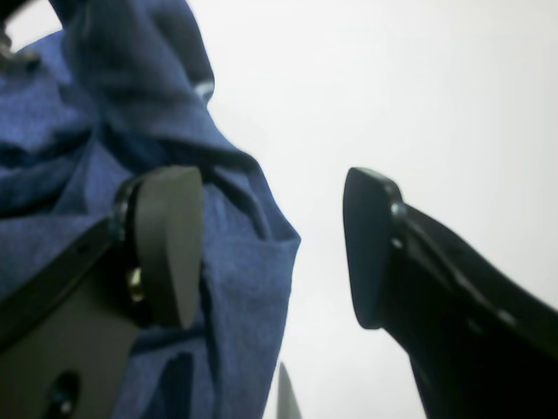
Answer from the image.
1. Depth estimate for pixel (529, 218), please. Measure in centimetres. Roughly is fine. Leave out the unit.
27
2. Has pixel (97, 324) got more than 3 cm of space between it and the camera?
Yes.
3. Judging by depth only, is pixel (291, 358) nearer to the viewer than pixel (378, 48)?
Yes.
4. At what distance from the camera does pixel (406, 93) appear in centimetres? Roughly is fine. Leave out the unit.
32
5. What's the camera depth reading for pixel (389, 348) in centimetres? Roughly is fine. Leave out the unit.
21
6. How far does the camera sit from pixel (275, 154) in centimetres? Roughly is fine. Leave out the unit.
26
